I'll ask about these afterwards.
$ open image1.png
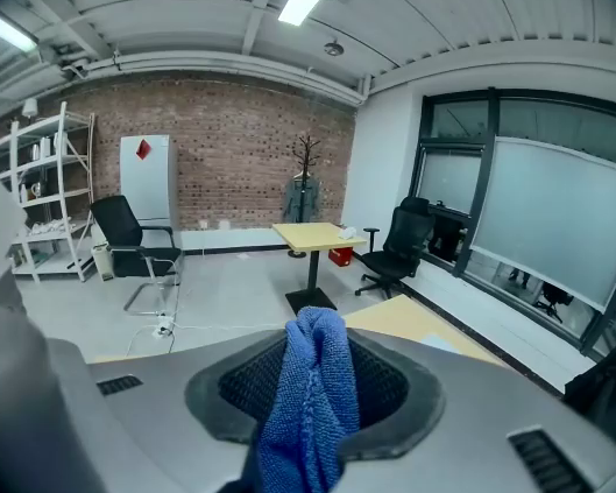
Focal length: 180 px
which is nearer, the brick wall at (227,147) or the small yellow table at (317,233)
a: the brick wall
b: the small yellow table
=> b
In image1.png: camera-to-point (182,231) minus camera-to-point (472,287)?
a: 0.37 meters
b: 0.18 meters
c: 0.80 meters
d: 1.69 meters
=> c
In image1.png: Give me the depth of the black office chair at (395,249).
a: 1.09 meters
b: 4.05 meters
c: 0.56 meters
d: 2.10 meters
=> d
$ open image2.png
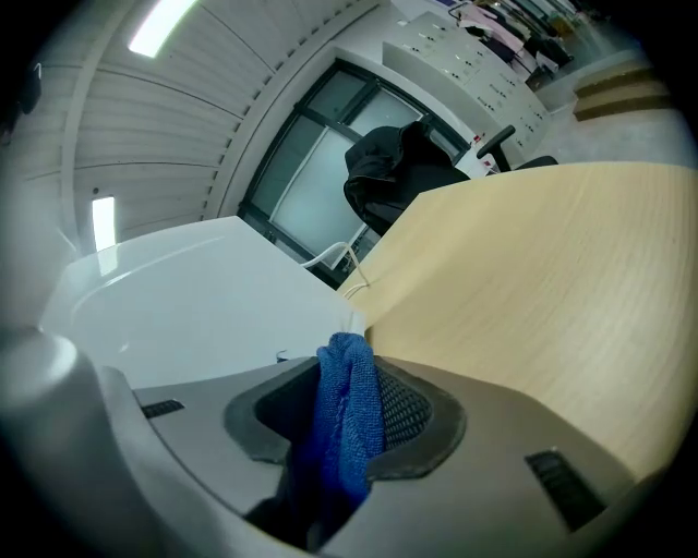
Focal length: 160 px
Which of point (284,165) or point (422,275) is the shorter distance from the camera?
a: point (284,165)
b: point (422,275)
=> b
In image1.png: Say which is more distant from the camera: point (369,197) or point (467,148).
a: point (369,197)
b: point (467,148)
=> a
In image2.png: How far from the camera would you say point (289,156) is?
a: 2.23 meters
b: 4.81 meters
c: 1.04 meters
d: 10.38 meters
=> a
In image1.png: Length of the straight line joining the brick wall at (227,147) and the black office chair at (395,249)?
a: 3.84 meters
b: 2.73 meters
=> b
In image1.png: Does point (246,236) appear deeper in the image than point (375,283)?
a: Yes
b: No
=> a
